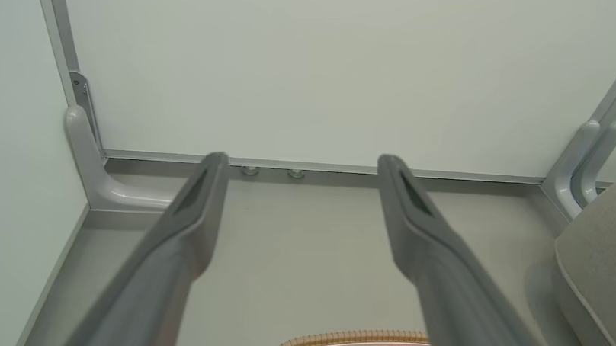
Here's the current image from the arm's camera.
[request] the depth at point (116, 145)? Round it.
[reply] Somewhere near 68 cm.
[request] the depth at point (365, 164)? Round it.
[reply] Somewhere near 77 cm.
[request] the depth at point (356, 261)? Round it.
[reply] Somewhere near 69 cm.
